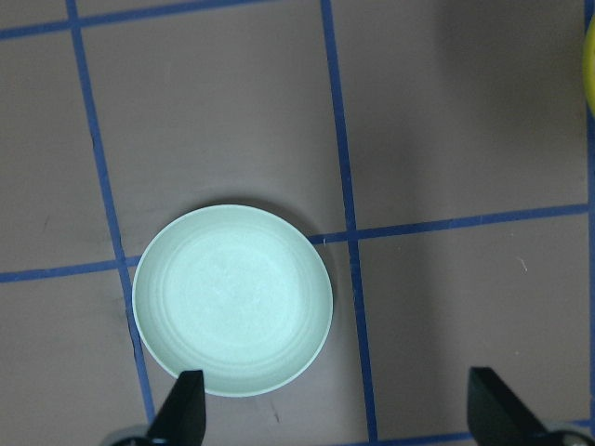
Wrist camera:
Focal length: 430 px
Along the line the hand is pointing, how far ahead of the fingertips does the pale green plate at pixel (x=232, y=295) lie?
~28.7 centimeters
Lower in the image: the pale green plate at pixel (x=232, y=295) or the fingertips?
The fingertips
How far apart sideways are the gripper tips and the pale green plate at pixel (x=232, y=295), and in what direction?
Left 8.3 centimeters
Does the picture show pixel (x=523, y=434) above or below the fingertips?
Below
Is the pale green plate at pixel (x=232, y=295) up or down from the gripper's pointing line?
Down
